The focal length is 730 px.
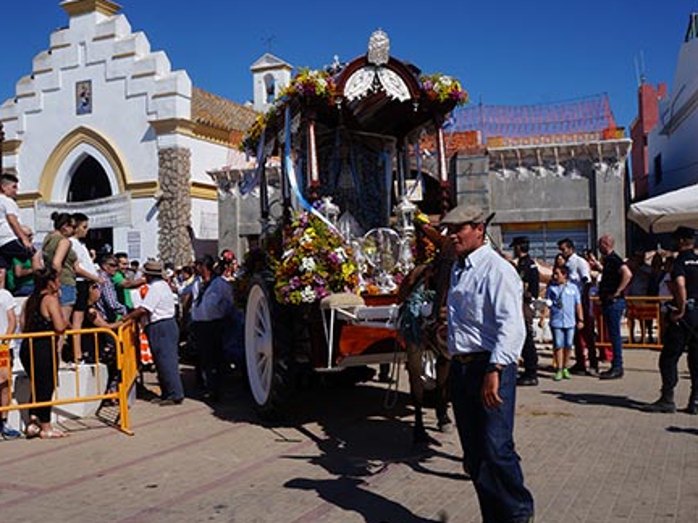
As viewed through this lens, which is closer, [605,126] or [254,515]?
[254,515]

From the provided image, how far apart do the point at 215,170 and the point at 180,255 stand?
283 centimetres

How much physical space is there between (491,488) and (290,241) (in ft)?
12.4

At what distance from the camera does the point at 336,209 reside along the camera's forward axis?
24.5 feet

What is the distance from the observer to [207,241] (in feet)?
74.4

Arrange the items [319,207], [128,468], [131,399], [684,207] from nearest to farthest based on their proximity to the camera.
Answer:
[128,468]
[319,207]
[131,399]
[684,207]

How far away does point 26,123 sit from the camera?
2413 centimetres

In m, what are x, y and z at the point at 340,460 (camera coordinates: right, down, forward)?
(-0.07, 1.69, 6.14)

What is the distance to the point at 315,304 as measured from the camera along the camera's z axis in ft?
22.7

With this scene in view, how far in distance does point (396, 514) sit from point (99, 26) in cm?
2195

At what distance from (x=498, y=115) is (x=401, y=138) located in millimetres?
12104

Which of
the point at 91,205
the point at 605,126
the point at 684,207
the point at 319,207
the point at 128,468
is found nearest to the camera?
the point at 128,468

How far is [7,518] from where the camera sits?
16.2ft

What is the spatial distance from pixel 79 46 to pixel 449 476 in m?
21.8

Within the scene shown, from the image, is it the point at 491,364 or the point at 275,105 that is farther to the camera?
the point at 275,105

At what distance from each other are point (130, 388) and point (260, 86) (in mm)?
23050

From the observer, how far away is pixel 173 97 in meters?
21.6

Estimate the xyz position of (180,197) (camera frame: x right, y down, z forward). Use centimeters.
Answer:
(-493, -186, 2159)

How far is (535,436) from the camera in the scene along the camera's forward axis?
6.79 metres

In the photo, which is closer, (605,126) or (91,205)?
(605,126)

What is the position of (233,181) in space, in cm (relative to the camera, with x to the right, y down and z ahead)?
(-344, -238, 2203)

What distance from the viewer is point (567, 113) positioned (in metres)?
19.8

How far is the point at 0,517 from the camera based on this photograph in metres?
4.98
